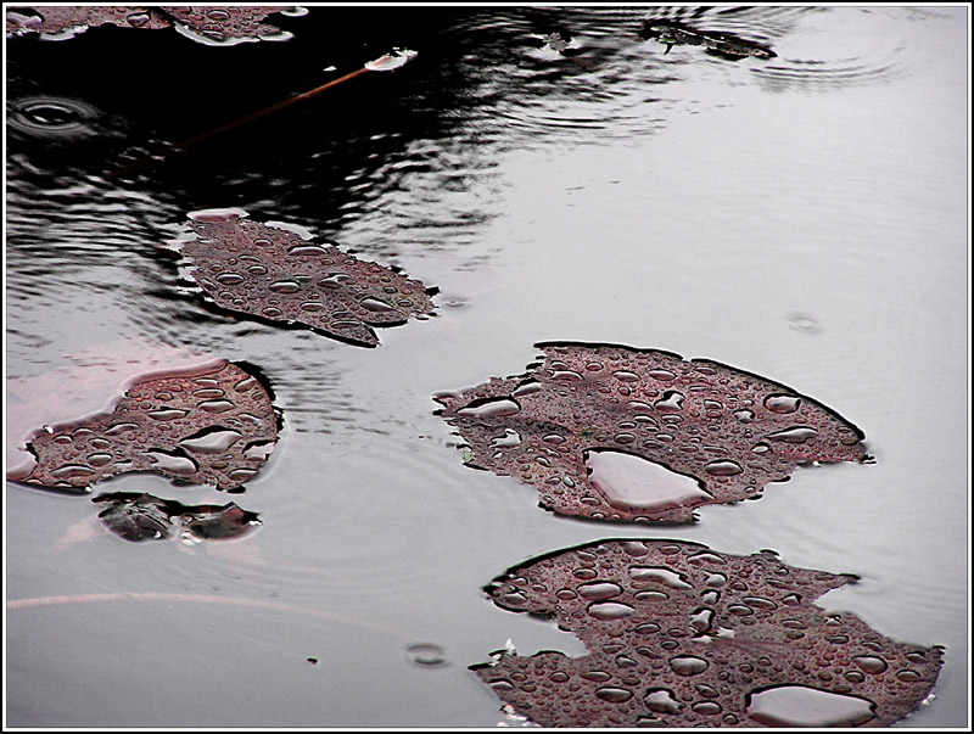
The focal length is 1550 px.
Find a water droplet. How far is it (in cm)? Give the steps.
Pixel: (639, 482)
Edges: (586, 464), (709, 498)
Span in pixels = sqrt((709 - 586)^2 + (498 - 464)^2) = 128 px
Actual span: about 4.5 cm
Distance = focal length * actual span / span in pixels = 1550 * 4.5 / 128 = 54.5 cm
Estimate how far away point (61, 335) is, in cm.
59.6
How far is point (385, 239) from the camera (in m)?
0.674
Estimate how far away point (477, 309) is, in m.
0.628
